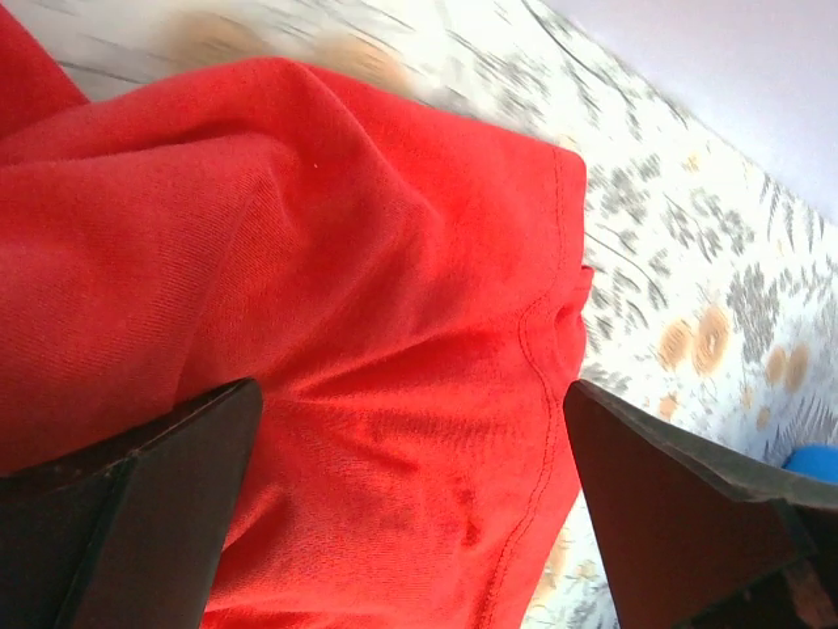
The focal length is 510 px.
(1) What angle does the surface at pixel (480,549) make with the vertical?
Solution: about 82°
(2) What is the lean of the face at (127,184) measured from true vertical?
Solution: about 65°
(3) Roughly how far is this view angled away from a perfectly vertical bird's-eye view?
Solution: about 35°
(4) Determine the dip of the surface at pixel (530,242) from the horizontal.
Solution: about 15°
